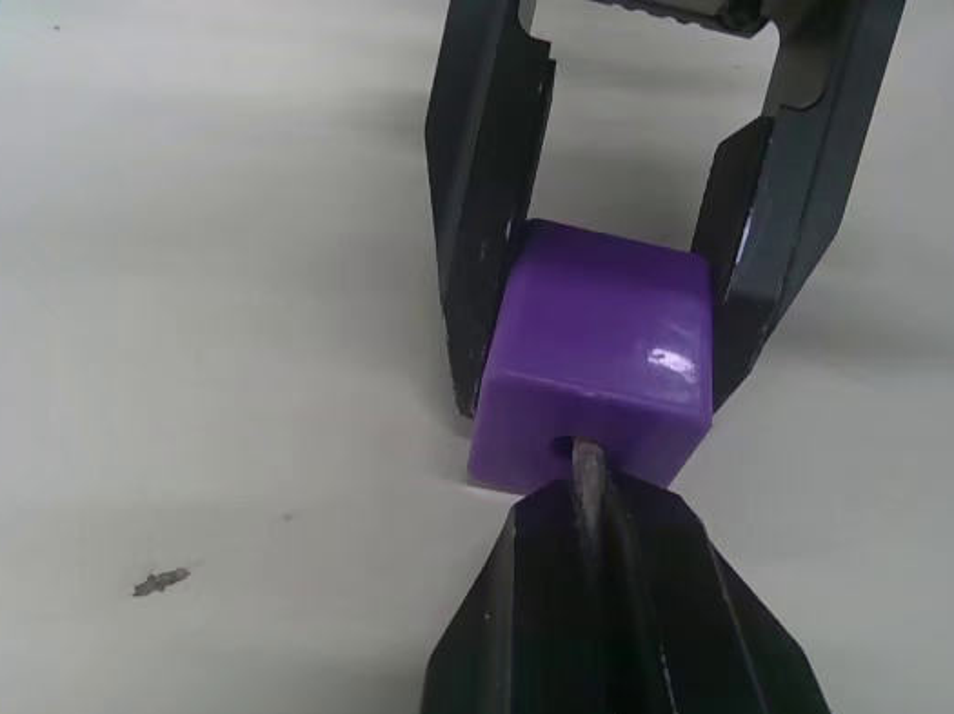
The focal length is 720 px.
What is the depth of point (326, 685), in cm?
9.8
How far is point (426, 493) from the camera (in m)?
0.115
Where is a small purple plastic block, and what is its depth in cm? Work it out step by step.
Position in the image: (600, 355)
Endpoints: (491, 347), (711, 395)
Size in pixels = √((711 - 491)² + (395 - 347)²) = 225 px
Physical size ≈ 2.9 cm
Depth = focal length · physical size / size in pixels = 720 · 2.9 / 225 = 9.3 cm
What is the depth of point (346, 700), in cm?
9.7
